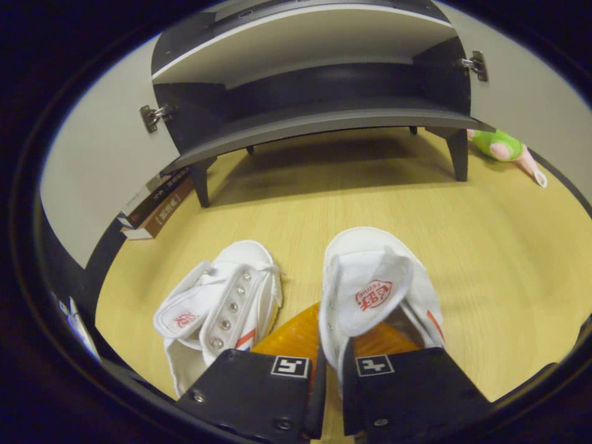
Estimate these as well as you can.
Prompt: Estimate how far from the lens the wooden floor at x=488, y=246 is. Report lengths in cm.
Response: 14 cm

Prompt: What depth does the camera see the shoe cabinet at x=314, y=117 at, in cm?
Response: 23 cm

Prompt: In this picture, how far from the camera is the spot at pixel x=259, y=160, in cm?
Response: 49 cm

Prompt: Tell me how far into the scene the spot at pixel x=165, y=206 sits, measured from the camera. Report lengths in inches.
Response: 16 in

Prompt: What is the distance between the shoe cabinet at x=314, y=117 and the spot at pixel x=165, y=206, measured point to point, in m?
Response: 0.40 m

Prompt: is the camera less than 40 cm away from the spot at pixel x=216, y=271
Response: yep

